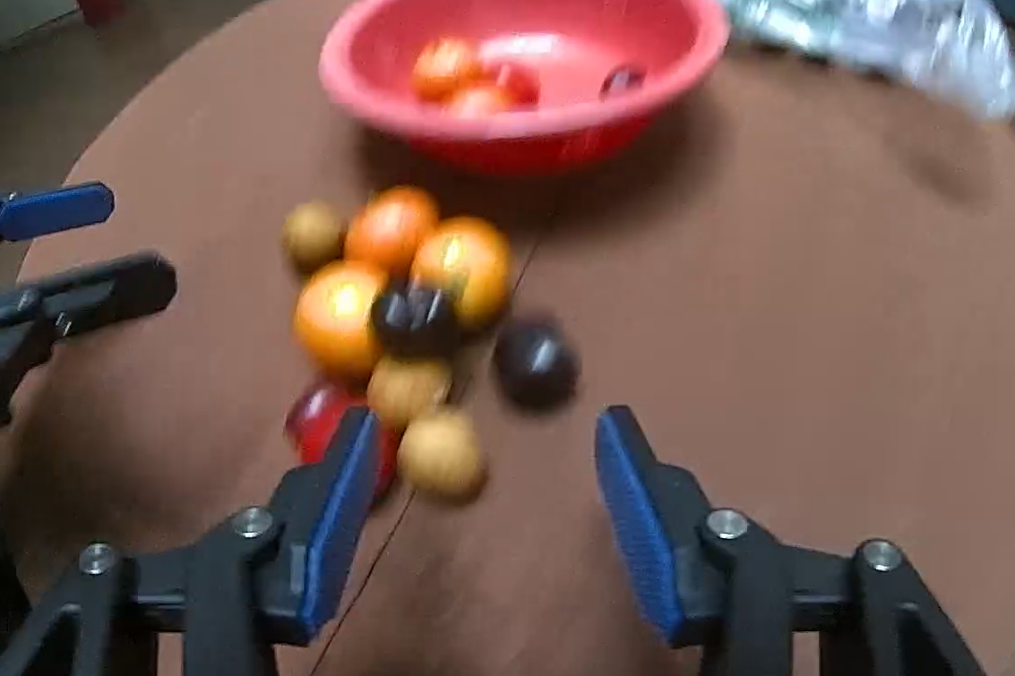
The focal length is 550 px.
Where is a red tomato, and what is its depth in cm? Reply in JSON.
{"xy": [320, 415], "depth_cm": 17.3}
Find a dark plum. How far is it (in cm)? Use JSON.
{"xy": [537, 362], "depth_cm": 16.9}
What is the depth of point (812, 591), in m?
0.060
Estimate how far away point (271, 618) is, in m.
0.059
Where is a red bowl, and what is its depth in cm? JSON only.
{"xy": [508, 146], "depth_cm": 20.4}
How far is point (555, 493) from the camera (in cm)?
16.5
